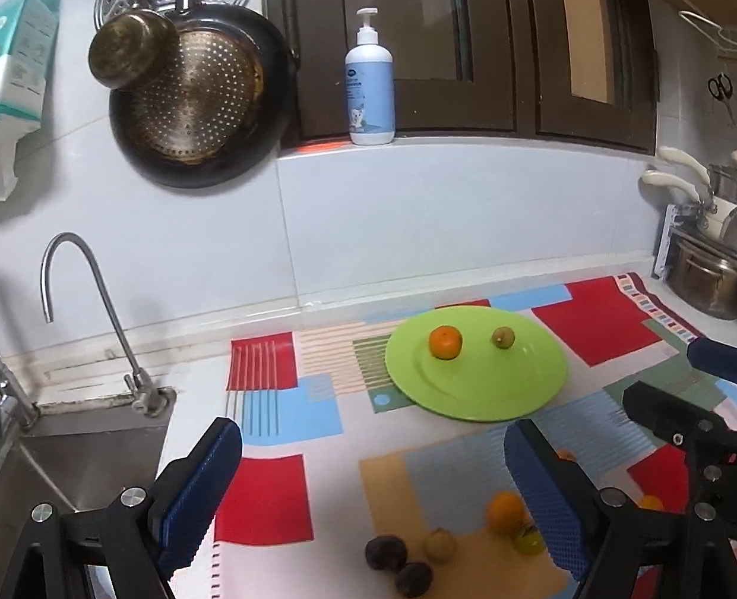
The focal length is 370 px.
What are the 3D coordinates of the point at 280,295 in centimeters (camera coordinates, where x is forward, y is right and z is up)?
(48.9, -12.0, 0.6)

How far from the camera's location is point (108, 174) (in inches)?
14.04

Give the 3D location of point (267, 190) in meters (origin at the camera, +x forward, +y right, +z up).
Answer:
(0.422, -0.123, 0.134)

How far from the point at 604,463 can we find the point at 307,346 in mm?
380

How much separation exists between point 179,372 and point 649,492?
581mm

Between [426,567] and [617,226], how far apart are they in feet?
2.115

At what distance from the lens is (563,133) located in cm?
52.8

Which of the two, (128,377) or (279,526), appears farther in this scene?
(128,377)

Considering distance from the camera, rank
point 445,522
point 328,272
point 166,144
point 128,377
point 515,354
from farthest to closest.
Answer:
1. point 328,272
2. point 515,354
3. point 128,377
4. point 166,144
5. point 445,522

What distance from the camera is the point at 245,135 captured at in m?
0.351

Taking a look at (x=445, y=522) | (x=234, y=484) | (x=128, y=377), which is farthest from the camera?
(x=128, y=377)

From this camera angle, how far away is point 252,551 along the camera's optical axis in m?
0.230

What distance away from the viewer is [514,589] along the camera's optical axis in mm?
186

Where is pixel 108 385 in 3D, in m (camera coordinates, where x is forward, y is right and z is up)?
(0.437, -0.393, -0.122)

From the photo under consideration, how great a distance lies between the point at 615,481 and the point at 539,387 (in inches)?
5.44

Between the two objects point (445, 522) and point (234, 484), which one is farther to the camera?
point (234, 484)

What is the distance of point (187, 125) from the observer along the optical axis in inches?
12.85

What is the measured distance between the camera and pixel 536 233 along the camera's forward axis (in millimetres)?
530

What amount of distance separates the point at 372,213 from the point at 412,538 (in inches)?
14.74

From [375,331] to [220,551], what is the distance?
0.338 metres

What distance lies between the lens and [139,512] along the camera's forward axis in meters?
0.061

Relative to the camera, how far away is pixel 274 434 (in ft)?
1.147

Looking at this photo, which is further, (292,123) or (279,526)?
(292,123)
